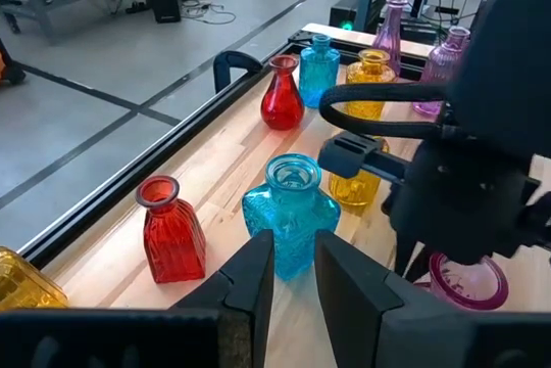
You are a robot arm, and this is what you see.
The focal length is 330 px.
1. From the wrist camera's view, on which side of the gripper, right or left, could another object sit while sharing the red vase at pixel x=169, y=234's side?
left
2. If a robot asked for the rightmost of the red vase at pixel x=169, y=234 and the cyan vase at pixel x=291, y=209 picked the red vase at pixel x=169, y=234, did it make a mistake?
yes
